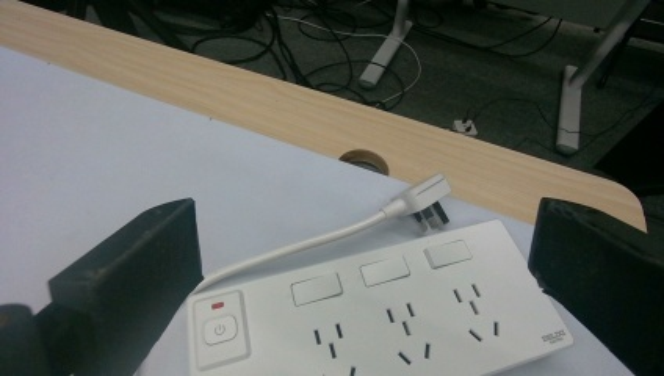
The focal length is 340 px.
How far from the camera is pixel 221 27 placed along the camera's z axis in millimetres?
1522

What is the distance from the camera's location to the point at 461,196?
309mm

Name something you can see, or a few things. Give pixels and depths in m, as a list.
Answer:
- strip (376, 312): 0.199 m

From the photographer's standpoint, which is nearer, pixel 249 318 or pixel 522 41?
pixel 249 318

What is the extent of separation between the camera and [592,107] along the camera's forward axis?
4.294 ft

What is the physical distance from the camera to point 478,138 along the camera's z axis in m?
1.223

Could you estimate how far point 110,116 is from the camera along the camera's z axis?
31.8 cm

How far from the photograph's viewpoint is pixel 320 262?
244mm

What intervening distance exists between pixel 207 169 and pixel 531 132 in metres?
1.291

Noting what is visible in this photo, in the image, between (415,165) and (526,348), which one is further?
(415,165)

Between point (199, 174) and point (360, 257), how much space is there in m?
0.154

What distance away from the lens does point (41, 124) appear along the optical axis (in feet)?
1.014

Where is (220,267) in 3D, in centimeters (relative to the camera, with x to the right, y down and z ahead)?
(-7.8, 5.6, 23.8)

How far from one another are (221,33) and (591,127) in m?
1.534

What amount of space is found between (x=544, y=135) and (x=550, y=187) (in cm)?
110.0

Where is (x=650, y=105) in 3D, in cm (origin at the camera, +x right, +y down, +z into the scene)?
(124.8, -31.9, 132.4)

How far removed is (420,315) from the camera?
0.199 metres

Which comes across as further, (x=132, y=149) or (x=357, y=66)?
(x=357, y=66)
